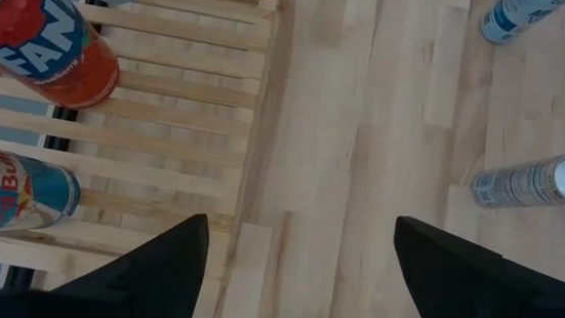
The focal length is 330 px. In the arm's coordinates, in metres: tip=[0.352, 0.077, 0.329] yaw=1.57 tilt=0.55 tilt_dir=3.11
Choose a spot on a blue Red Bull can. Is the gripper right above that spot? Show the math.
Blue Red Bull can: at (14, 192)
Spot straight below the gripper: (285, 242)
Error right in the picture ≈ -0.169 m
Error up in the picture ≈ 0.028 m
Picture right, in the arm's axes = (cos(yaw), sin(yaw)) = (cos(1.57), sin(1.57)) = (0.001, 1.000)
Picture up, in the arm's axes = (-sin(yaw), cos(yaw)) = (-1.000, 0.001)
Move = error right × picture right + error up × picture up = -0.169 × (0.001, 1.000) + 0.028 × (-1.000, 0.001) = (-0.028, -0.169) m
Target = tip + move = (0.352, 0.077) + (-0.028, -0.169) = (0.324, -0.092) m
Distance to move = √((-0.028)² + (-0.169)²) = 0.171 m
Lined up (within 0.02 m)? 0.171 ≥ 0.02, so no
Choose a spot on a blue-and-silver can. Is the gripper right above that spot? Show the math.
Blue-and-silver can: at (561, 180)
Spot straight below the gripper: (285, 242)
Error right in the picture ≈ 0.276 m
Error up in the picture ≈ 0.058 m
Picture right, in the arm's axes = (cos(yaw), sin(yaw)) = (cos(1.57), sin(1.57)) = (0.001, 1.000)
Picture up, in the arm's axes = (-sin(yaw), cos(yaw)) = (-1.000, 0.001)
Move = error right × picture right + error up × picture up = 0.276 × (0.001, 1.000) + 0.058 × (-1.000, 0.001) = (-0.058, 0.276) m
Target = tip + move = (0.352, 0.077) + (-0.058, 0.276) = (0.294, 0.353) m
Distance to move = √((-0.058)² + 0.276²) = 0.282 m
Lined up (within 0.02 m)? 0.282 ≥ 0.02, so no
